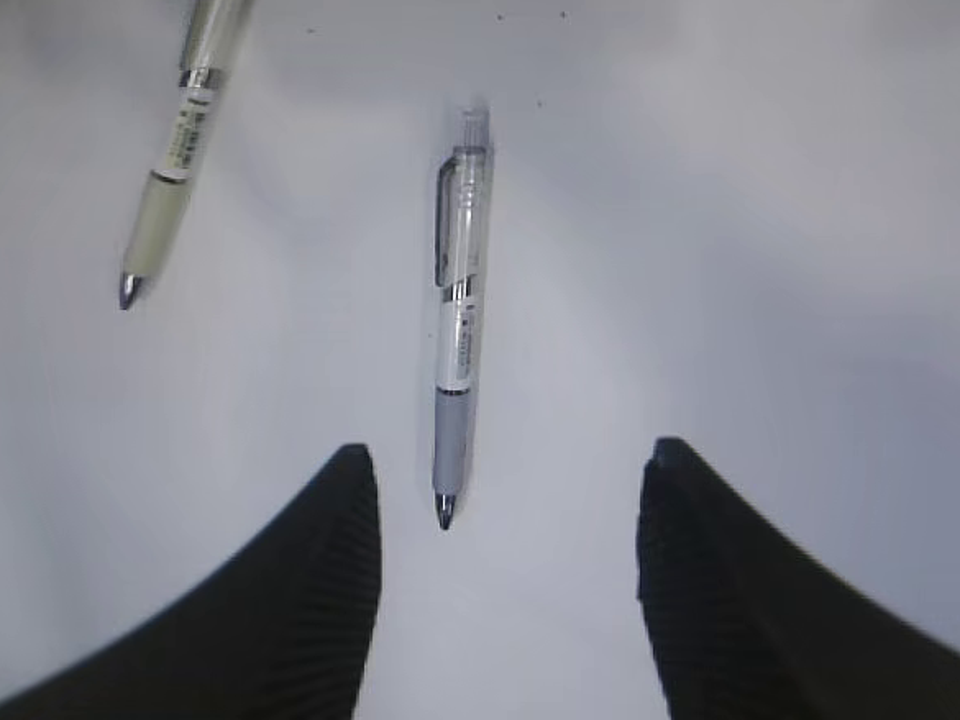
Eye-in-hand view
Operator: Where does the cream-grip pen at column 184, row 130 lie vertically with respect to the gripper's line of approach, according to the wrist camera?
Robot: up by 0.9 cm
Operator: Find the left/right offset of the cream-grip pen at column 184, row 130 relative to the tips of the gripper.
Robot: left by 10.7 cm
Operator: Please say if the purple-grip pen at column 455, row 318 is on the left or right of the tool.
Robot: left
Operator: Advance the TCP 7.4 cm along its approach direction: would it remain short of the cream-grip pen at column 184, row 130?
Robot: yes
Operator: How far must the jaws travel forward to reach the level of the purple-grip pen at column 455, row 318?
Robot: 15.0 cm
